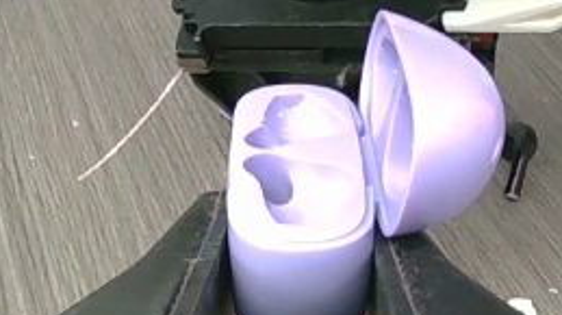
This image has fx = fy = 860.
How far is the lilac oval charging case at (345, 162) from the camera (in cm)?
11.8
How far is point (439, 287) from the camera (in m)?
0.10
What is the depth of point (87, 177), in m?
0.34
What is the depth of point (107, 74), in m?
0.38
